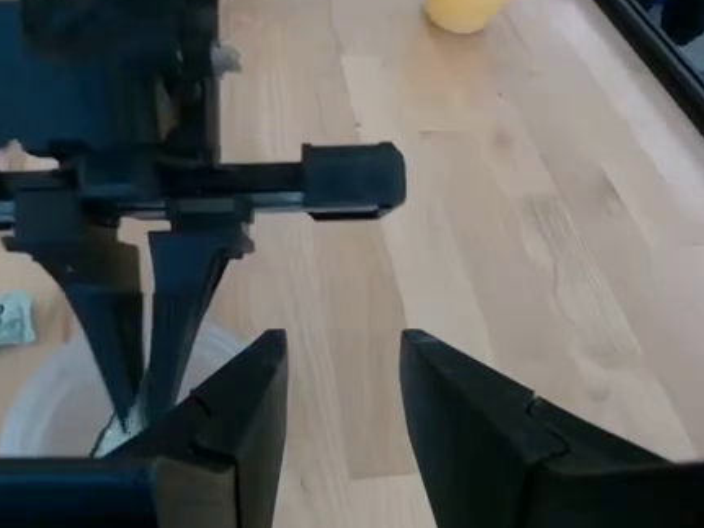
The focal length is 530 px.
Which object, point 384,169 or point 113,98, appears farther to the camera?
point 384,169

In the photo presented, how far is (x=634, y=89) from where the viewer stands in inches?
19.94

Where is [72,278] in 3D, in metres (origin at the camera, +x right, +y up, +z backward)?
(-0.095, -0.005, -0.170)

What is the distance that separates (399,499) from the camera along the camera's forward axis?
262 millimetres

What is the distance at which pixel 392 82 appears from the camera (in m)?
0.45

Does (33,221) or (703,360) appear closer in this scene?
(33,221)

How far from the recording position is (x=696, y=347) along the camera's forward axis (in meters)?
0.35

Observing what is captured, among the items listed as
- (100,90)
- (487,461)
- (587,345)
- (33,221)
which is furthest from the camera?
(587,345)

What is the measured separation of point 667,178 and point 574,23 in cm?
22.1

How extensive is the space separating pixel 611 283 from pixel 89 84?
341 mm

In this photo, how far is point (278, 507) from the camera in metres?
0.25

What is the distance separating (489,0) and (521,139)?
0.14 meters

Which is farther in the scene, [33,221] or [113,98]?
[33,221]

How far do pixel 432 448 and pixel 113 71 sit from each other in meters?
0.11

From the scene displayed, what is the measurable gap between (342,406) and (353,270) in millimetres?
87

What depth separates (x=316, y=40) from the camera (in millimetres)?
468

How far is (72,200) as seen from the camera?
0.17 meters

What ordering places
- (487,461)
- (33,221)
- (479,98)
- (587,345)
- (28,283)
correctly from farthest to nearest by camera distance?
1. (479,98)
2. (587,345)
3. (28,283)
4. (33,221)
5. (487,461)

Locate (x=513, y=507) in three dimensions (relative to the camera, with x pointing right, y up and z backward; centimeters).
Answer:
(1.9, -2.9, -6.5)

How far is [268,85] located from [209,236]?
0.28m

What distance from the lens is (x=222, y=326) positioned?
0.29m

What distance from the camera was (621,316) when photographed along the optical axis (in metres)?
0.35

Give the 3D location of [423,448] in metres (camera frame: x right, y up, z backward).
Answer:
(0.012, -0.032, -0.093)
